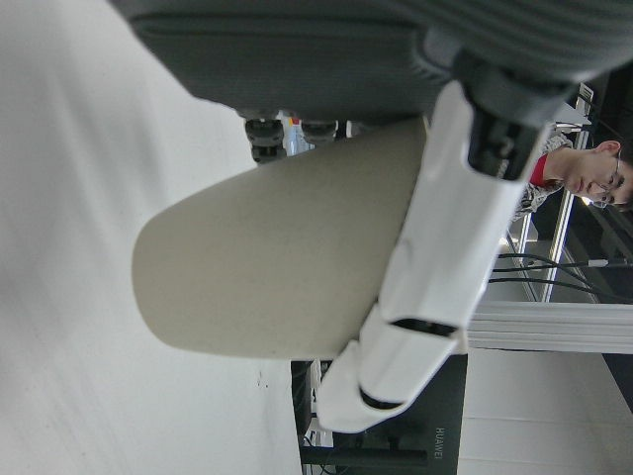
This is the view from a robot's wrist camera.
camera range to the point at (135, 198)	28.9 cm
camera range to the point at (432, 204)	8.0 cm
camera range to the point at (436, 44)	7.6 cm
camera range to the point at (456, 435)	109.3 cm
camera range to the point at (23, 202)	20.0 cm
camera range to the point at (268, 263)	11.5 cm
